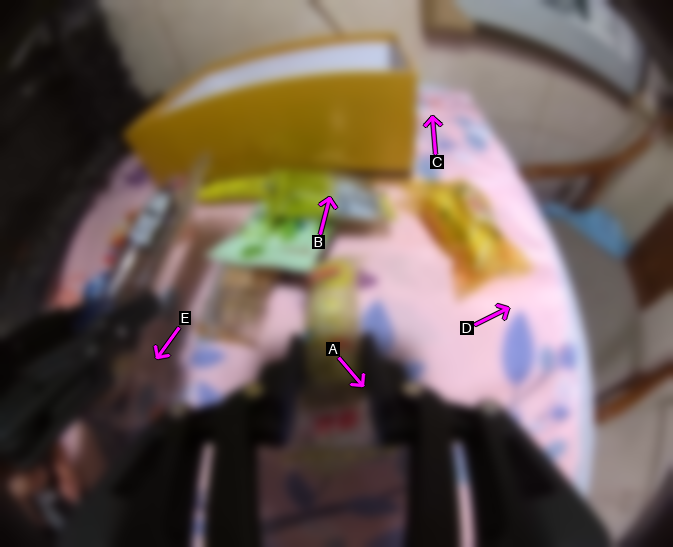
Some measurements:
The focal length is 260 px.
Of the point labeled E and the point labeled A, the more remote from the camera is the point labeled E.
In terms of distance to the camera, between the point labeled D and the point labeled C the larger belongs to the point labeled C.
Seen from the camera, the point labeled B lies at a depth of 19 centimeters.
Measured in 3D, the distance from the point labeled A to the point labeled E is 20 centimeters.
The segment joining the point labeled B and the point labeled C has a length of 26 centimeters.
